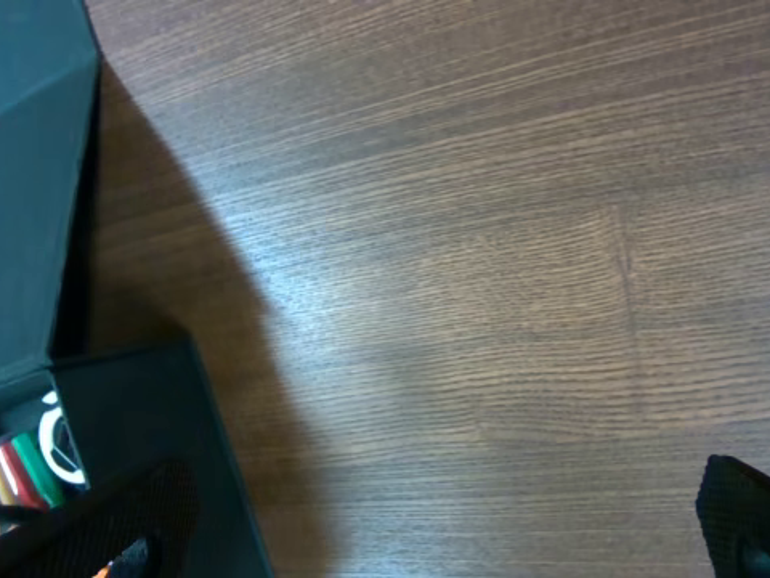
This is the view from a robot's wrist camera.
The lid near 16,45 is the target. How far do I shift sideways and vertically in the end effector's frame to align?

Left by 25.4 cm; up by 7.4 cm.

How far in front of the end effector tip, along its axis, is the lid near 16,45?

Roughly 25.8 cm.

